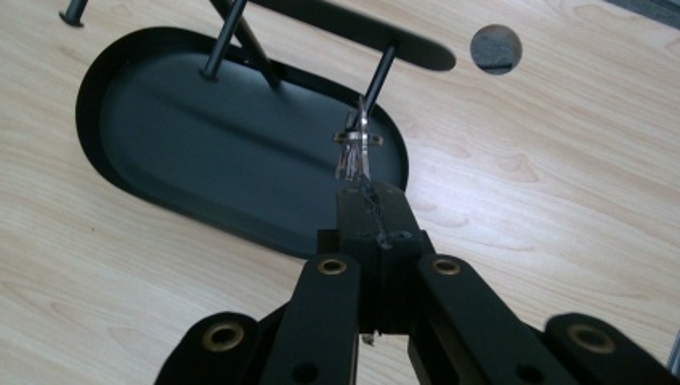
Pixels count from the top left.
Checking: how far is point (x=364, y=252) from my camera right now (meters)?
I'd estimate 0.085 meters.
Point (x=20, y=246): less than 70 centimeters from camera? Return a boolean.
true
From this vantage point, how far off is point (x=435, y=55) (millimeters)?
Roughly 137 millimeters.
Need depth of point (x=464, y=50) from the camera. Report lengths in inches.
Close to 13.0 inches.
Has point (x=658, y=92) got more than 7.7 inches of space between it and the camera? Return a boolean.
true
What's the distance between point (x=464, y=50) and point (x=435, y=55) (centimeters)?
Approximately 22.5 centimeters.
